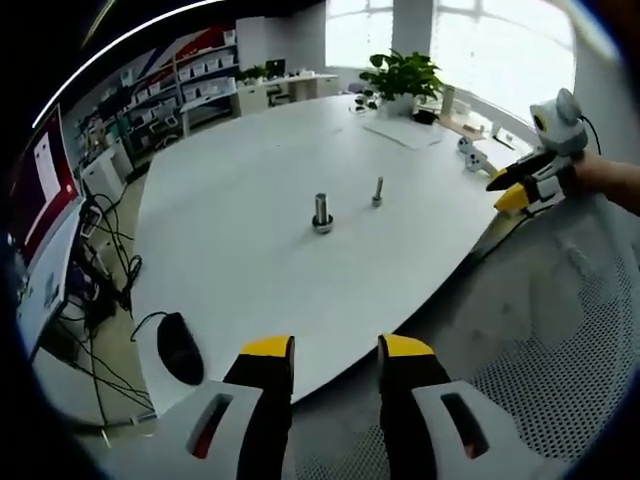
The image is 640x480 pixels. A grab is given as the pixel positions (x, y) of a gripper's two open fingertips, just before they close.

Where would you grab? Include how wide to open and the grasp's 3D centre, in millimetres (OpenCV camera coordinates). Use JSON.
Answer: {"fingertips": [[309, 213], [333, 212]], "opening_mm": 38, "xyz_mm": [-18, -49, 339]}

